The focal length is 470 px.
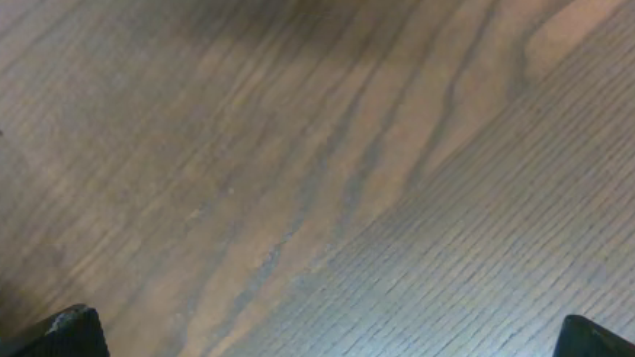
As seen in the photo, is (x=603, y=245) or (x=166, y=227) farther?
(x=166, y=227)

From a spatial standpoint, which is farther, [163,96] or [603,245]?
[163,96]

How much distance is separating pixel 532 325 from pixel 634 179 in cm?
8.5

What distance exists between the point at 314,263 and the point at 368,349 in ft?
0.169

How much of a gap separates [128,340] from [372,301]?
13.6cm

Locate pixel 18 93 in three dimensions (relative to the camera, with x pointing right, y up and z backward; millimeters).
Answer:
(-169, 48, -266)

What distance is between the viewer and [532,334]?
228mm

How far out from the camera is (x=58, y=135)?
0.263 metres

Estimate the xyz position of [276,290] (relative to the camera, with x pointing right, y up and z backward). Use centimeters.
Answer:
(-2.1, -5.9, -24.6)

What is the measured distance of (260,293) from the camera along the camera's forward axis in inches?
9.75

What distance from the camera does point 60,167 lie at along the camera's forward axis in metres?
0.263

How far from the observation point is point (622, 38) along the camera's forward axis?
0.717 feet

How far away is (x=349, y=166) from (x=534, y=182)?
9.0 centimetres

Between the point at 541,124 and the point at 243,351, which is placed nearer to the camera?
the point at 541,124

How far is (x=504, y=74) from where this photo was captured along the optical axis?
22.7cm

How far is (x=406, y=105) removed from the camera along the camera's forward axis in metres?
0.234

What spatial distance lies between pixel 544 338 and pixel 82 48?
0.935 feet

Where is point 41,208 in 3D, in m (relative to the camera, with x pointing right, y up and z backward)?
(-0.155, -0.017, -0.266)

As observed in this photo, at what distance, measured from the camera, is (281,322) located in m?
0.246

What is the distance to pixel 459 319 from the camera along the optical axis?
0.233 m

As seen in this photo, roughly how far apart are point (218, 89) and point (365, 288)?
0.421 feet
